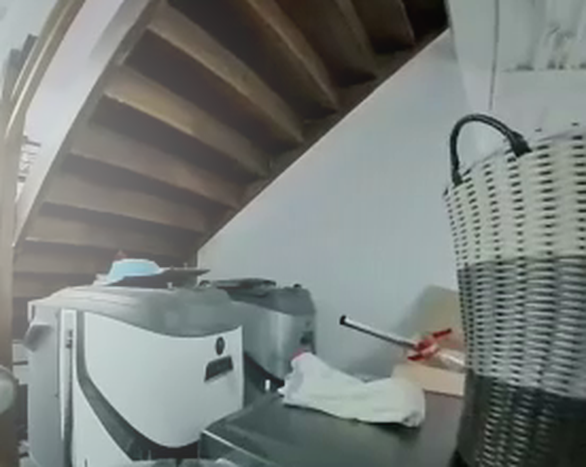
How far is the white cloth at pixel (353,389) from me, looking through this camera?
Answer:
~2.0 feet
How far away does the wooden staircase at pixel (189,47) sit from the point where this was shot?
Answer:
~3.6 feet
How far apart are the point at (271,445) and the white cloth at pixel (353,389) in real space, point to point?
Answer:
~0.8 feet
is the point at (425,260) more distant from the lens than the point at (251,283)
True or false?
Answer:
true
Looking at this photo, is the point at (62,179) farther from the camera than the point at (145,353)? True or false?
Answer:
true
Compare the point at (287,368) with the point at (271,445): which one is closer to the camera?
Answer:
the point at (271,445)
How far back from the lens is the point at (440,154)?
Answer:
~5.8 feet
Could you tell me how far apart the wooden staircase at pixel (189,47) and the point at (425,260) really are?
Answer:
~4.8 feet
